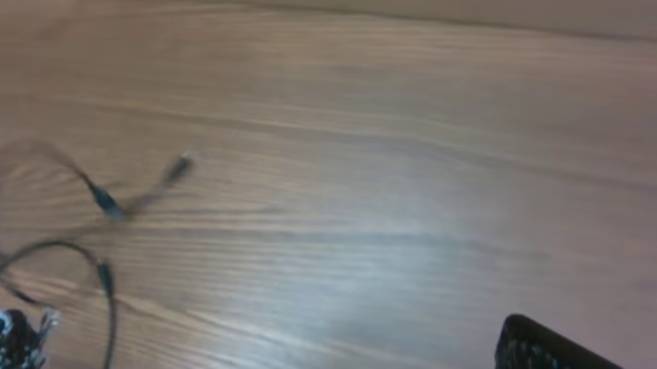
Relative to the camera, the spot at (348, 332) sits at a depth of 17.9 inches.
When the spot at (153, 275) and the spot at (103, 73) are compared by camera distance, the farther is the spot at (103, 73).
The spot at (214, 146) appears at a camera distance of 20.3 inches.
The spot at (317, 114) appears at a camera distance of 20.7 inches.
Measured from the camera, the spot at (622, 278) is 18.4 inches away.
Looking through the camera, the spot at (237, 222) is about 19.2 inches away.
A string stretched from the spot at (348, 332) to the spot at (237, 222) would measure 6.2 inches.
